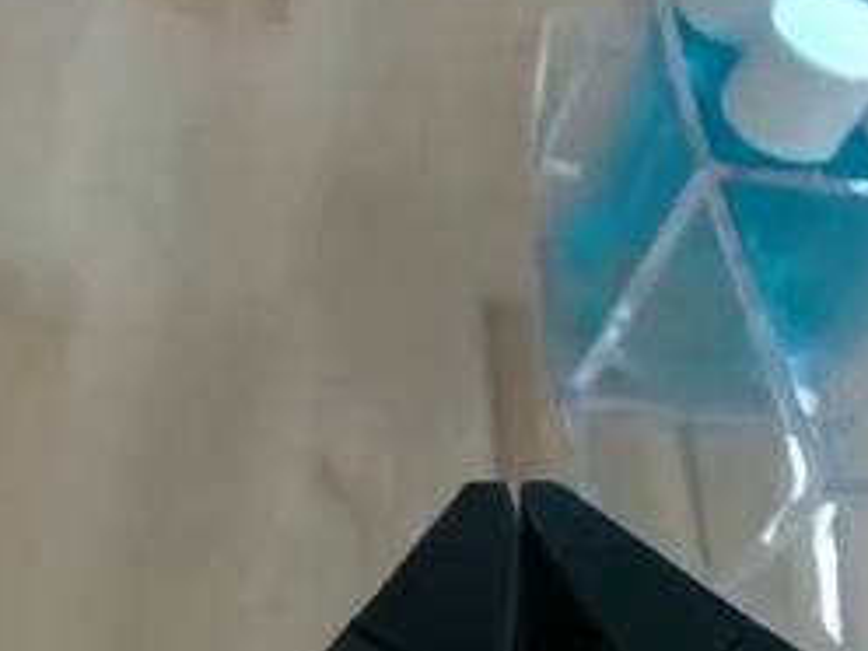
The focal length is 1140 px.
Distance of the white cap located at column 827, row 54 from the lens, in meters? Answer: approx. 0.180 m
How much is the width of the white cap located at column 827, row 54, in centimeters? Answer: approx. 2.1 cm
